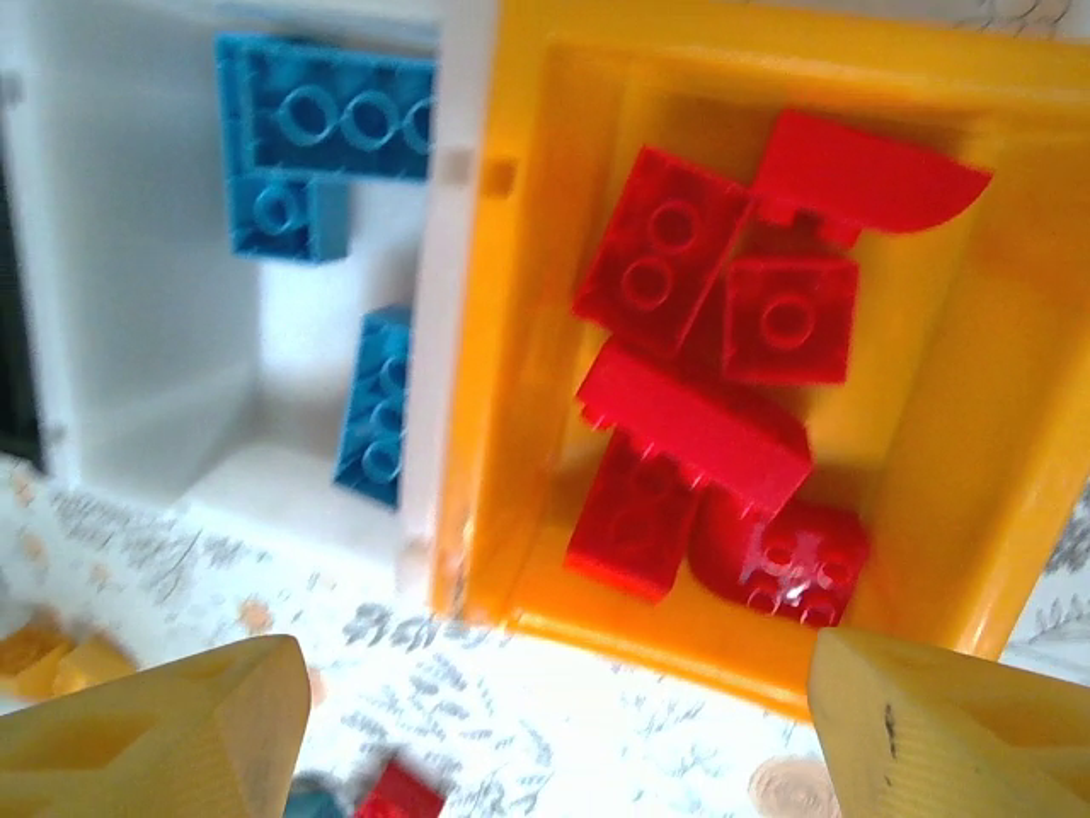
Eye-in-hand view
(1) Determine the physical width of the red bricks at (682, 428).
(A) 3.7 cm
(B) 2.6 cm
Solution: (B)
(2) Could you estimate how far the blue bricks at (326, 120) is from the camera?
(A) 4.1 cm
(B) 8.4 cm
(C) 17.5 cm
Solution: (C)
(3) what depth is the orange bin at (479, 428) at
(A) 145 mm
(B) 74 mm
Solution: (A)
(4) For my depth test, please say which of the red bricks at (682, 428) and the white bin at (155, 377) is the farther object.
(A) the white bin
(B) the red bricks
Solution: (A)
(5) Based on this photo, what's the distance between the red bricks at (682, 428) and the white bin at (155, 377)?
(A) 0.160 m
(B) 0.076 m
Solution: (A)
